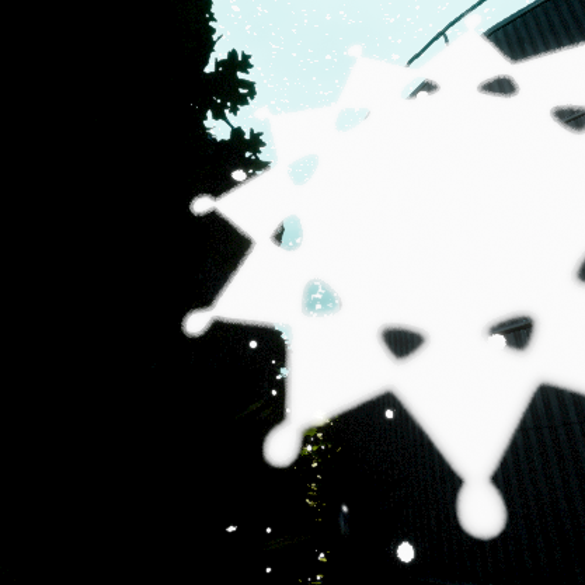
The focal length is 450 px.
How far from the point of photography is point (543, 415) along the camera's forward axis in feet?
18.9

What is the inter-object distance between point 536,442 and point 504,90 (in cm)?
599

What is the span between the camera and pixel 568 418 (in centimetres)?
550

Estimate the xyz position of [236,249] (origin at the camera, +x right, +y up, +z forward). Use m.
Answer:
(-0.55, 0.45, 4.54)

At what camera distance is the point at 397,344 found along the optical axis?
336 inches

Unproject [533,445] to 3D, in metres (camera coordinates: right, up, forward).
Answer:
(3.08, -1.92, 5.76)

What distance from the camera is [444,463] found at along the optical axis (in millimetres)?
6878

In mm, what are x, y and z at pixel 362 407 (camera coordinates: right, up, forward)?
(1494, -2345, 9580)

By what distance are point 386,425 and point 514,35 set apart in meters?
7.82

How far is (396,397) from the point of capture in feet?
27.1

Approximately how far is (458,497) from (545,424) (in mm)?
1686

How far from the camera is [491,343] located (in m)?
3.68

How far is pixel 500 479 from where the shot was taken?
601cm

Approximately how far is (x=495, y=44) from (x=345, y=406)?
855 centimetres

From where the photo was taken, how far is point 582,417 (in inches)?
212

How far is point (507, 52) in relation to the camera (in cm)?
790
